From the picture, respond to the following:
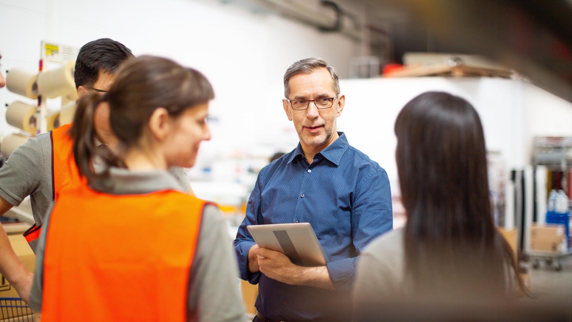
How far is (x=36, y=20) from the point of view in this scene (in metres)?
3.20

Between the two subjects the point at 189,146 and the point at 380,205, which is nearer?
the point at 189,146

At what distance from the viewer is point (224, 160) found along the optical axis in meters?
5.79

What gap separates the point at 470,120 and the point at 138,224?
578 mm

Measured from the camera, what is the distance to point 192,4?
5.17 meters

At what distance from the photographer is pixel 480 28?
204 mm

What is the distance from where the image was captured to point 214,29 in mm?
5516

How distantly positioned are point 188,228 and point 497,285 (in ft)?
1.49

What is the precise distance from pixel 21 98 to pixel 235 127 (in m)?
3.15

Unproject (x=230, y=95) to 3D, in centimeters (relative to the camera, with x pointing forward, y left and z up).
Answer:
(588, 76, 89)

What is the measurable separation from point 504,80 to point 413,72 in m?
4.61

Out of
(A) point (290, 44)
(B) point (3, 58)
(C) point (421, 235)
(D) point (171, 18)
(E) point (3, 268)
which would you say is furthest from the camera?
(A) point (290, 44)

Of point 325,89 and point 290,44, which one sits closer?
point 325,89

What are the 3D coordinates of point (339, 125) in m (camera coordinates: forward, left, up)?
(5.34, -0.67, 0.44)

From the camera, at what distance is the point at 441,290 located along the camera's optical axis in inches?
17.6

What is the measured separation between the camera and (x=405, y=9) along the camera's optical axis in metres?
0.21

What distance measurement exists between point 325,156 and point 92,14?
3.17 m

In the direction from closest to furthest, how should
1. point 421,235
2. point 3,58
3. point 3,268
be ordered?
point 421,235
point 3,268
point 3,58

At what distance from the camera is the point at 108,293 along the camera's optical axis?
0.74 metres

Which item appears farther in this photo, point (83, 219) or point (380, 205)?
point (380, 205)

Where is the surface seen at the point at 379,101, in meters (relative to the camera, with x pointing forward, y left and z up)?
(5.10, -1.11, 0.71)

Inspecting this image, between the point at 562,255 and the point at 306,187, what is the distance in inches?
45.8

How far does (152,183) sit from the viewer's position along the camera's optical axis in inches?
29.5
